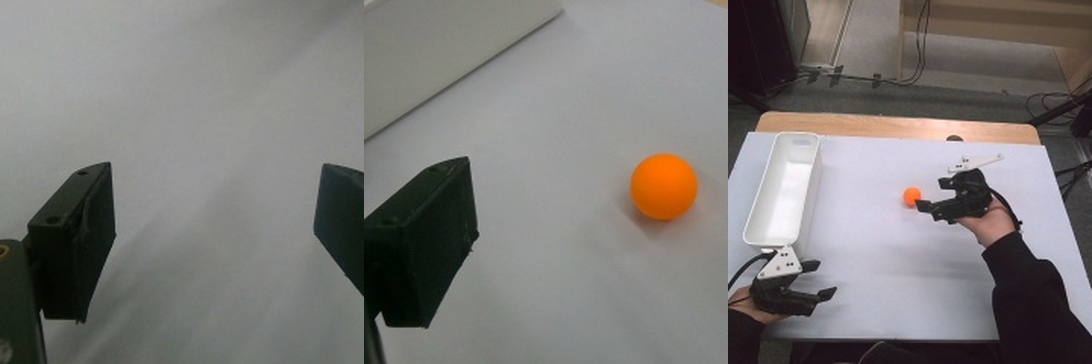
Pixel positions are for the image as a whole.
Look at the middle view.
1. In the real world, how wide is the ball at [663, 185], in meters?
Somewhere near 0.040 meters.
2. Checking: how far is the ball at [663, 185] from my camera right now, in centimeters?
Estimated at 19.1 centimeters.
